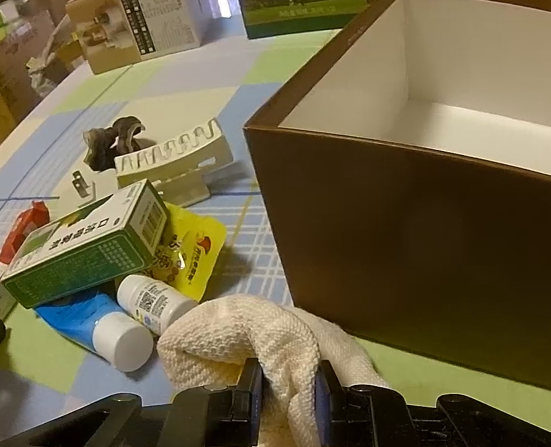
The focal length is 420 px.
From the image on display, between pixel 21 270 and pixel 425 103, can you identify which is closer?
pixel 21 270

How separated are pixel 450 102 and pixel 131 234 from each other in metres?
0.288

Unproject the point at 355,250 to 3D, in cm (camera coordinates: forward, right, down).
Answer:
(16.0, 3.1, 1.0)

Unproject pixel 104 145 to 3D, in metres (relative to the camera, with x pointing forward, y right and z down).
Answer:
(0.355, -0.154, -0.073)

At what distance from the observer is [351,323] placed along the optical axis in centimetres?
20.2

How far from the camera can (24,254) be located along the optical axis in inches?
10.04

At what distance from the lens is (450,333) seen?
0.556ft

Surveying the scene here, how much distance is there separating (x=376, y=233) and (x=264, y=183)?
0.045 metres

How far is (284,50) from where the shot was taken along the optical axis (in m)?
0.501

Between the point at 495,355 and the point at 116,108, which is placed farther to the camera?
the point at 116,108

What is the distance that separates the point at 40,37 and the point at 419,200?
4.779 ft

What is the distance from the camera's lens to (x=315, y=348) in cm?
13.2

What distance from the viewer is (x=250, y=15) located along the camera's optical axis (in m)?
0.527

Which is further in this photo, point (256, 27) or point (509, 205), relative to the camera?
point (256, 27)

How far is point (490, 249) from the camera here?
0.412 feet

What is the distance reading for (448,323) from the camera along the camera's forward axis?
0.542 feet

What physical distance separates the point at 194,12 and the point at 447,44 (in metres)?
0.388
